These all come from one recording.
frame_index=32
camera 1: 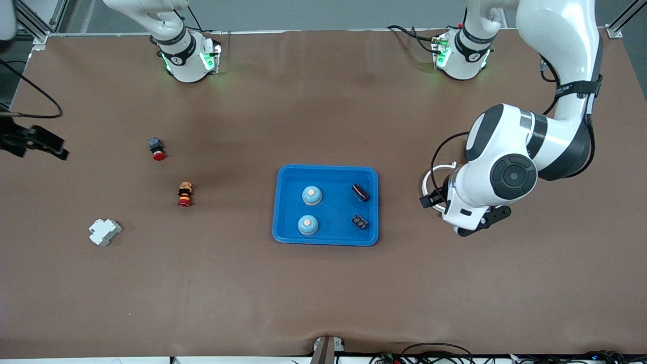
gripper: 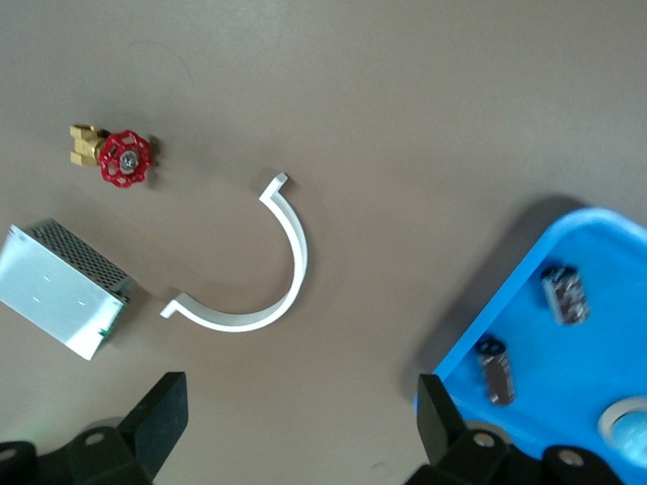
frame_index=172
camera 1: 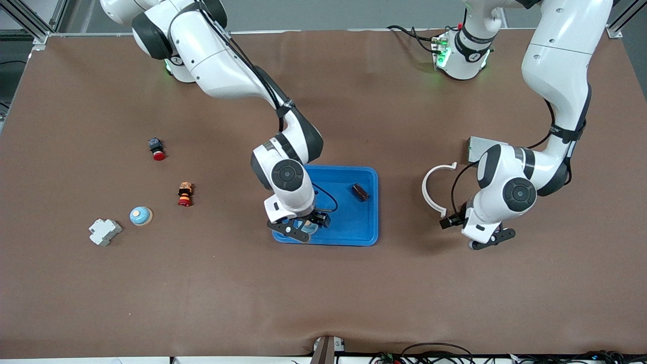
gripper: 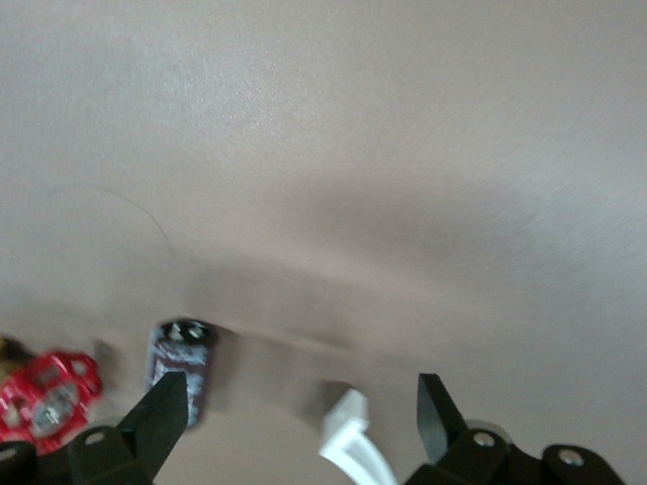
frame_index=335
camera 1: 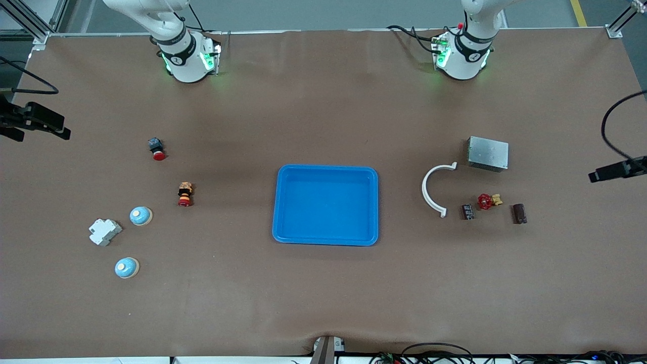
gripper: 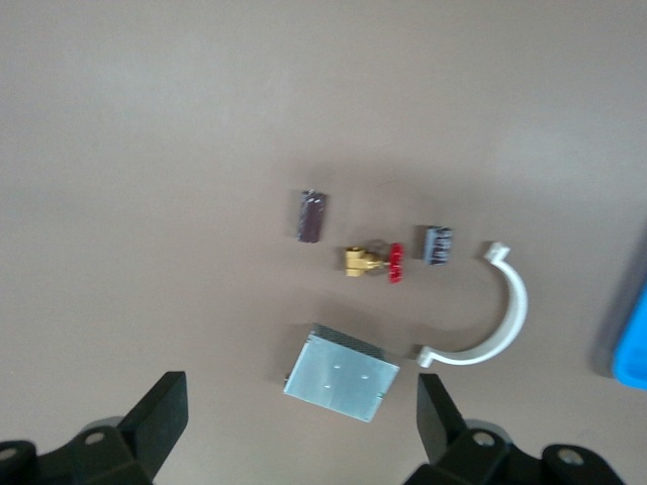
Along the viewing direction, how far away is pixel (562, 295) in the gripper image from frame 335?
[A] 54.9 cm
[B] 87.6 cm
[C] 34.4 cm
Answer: [A]
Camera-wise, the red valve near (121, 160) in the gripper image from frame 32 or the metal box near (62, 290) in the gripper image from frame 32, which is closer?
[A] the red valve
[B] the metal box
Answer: [A]
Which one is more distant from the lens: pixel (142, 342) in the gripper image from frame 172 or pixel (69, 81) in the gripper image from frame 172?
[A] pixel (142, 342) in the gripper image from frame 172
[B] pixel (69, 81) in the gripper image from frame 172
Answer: [A]
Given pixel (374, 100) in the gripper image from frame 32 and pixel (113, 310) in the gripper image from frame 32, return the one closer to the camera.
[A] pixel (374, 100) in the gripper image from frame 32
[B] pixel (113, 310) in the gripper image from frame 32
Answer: [A]
